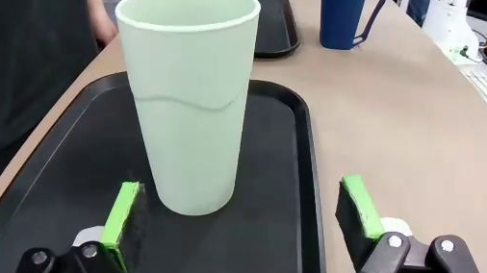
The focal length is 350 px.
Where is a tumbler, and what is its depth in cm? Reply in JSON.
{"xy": [189, 95], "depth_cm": 19.1}
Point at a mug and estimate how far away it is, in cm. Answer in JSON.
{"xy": [348, 9], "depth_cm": 50.7}
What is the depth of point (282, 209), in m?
0.27
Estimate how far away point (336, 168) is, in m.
0.32
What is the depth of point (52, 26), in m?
0.41
